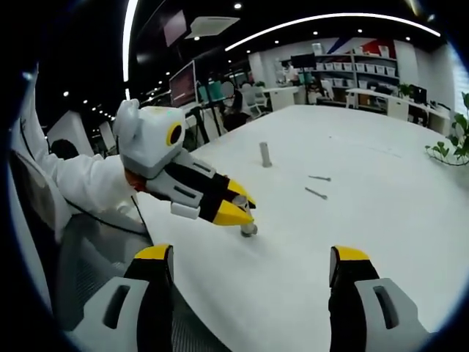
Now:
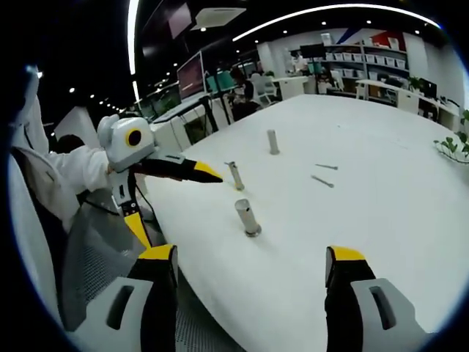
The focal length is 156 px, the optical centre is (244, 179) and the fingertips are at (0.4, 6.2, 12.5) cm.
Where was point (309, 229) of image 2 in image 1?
[305, 240]
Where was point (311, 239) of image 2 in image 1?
[308, 246]
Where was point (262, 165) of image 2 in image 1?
[255, 178]
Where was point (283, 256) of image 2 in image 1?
[281, 263]
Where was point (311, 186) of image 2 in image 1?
[304, 198]
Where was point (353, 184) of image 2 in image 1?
[346, 194]
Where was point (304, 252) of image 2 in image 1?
[301, 260]
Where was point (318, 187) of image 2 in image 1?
[311, 198]
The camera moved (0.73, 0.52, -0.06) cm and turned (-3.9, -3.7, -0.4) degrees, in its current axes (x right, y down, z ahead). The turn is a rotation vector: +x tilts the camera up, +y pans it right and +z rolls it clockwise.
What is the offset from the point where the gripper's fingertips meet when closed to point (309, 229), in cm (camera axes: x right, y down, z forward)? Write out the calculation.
Same point in image 1: (305, 240)
Lens distortion: too large to triangulate
Depth by eye ~ 20.6 cm
Right of the camera ~ 9.6 cm
Down from the camera ~ 7.4 cm
From the fingertips = (right, down, depth) - fingertips = (9.6, 7.4, 20.6) - (0.4, 6.2, 12.5) = (9.2, 1.2, 8.1) cm
Between the fingers? no
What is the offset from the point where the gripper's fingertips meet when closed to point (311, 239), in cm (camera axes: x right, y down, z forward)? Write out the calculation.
Same point in image 1: (308, 246)
Lens distortion: too large to triangulate
Depth by eye ~ 19.3 cm
Right of the camera ~ 9.4 cm
Down from the camera ~ 8.4 cm
From the fingertips = (right, down, depth) - fingertips = (9.4, 8.4, 19.3) - (0.4, 6.2, 12.5) = (9.0, 2.2, 6.8) cm
Between the fingers? no
